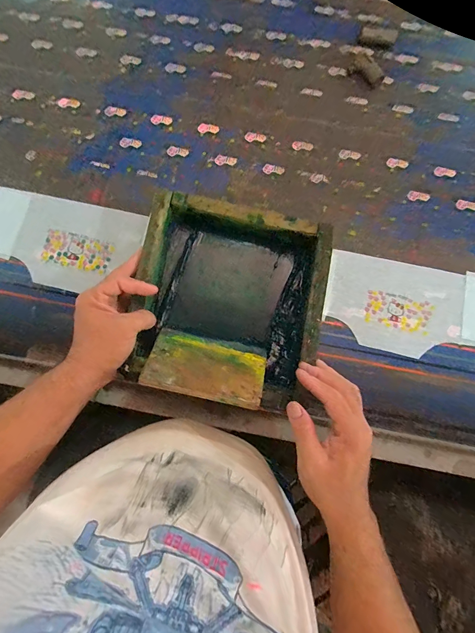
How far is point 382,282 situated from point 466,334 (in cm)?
13.6

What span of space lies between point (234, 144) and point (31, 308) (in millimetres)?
396

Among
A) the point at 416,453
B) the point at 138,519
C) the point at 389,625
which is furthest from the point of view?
the point at 416,453

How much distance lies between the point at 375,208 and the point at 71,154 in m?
0.487

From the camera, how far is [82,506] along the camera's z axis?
29.6 cm

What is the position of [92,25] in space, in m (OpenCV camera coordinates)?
(-0.253, -0.509, 0.579)

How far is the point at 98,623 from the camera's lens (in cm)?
20.9

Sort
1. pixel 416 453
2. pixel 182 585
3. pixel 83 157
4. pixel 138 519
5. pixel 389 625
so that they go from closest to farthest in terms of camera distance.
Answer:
pixel 182 585 < pixel 138 519 < pixel 389 625 < pixel 416 453 < pixel 83 157

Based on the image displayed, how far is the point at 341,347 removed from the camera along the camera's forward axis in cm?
48.2

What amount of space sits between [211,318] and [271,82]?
1.353 feet

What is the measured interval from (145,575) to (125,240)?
401mm

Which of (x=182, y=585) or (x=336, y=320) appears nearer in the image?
(x=182, y=585)

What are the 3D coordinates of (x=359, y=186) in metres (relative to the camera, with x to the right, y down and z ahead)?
(0.191, -0.205, 0.527)

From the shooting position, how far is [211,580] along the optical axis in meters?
0.257

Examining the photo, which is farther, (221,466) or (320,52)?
(320,52)

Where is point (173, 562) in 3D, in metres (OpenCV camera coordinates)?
(-0.049, 0.190, 0.263)

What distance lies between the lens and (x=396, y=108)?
0.556 meters

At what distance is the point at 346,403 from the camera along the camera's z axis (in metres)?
0.365

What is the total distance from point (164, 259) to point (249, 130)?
0.257 m

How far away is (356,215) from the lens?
521 mm

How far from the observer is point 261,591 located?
27.5 centimetres

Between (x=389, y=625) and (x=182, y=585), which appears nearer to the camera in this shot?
(x=182, y=585)

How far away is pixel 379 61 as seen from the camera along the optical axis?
571 millimetres
